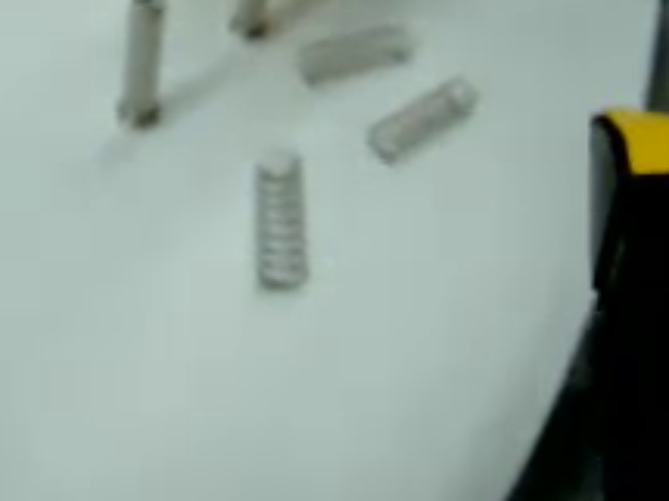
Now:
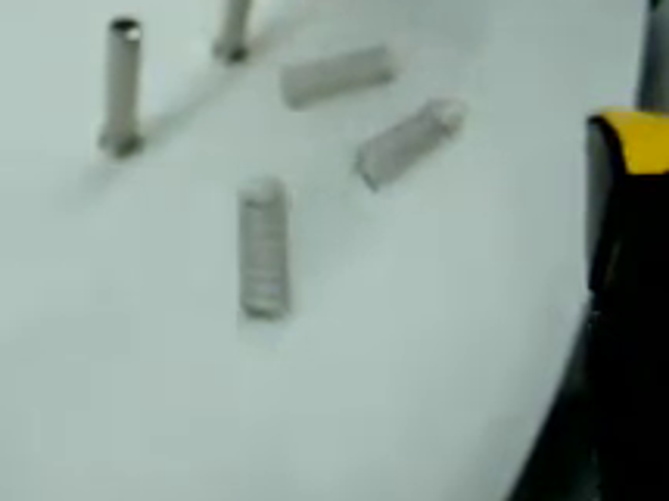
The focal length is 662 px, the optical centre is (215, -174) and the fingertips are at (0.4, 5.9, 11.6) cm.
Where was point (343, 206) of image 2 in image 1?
[359, 180]
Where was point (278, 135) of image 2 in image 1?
[295, 110]
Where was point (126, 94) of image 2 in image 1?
[146, 65]
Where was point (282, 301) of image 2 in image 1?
[299, 272]
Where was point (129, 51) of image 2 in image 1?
[151, 20]
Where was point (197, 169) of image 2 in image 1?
[214, 143]
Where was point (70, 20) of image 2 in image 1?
out of view
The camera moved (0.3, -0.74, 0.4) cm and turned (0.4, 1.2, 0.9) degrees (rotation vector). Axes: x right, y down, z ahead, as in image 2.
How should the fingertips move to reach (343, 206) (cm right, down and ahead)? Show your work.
In image 1: (359, 180)
Lens distortion: too large to triangulate
Estimated depth ≈ 20.8 cm
Right of the camera ≈ 4.7 cm
Down from the camera ≈ 13.8 cm
Offset = (right, down, depth) − fingertips = (4.7, 13.8, 20.8) − (0.4, 5.9, 11.6) = (4.3, 7.9, 9.2) cm
If I closed now, would that point be between the fingertips? no
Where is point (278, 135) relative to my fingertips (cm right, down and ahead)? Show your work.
In image 1: (295, 110)
Lens distortion: too large to triangulate
Estimated depth ≈ 24.1 cm
Right of the camera ≈ 2.5 cm
Down from the camera ≈ 12.2 cm
Offset = (right, down, depth) − fingertips = (2.5, 12.2, 24.1) − (0.4, 5.9, 11.6) = (2.1, 6.3, 12.5) cm
If I closed now, would that point be between the fingertips? no
